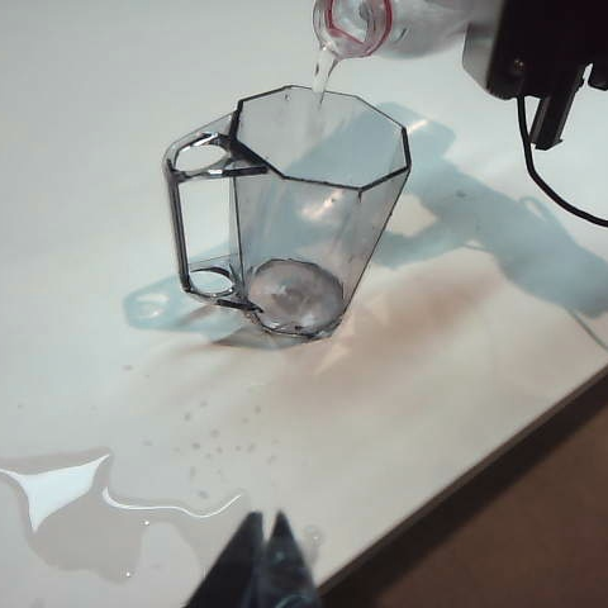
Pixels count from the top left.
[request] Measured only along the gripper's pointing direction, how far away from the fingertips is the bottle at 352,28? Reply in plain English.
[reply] To be level with the bottle at 352,28, the gripper must still advance 9.0 inches.
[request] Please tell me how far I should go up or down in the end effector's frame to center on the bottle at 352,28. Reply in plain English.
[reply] For the arm to point straight at the bottle at 352,28, its up/down shift in the gripper's frame is 2.4 inches up.
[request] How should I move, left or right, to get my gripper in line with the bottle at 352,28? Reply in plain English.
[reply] To reach the bottle at 352,28, the hand has to go right.
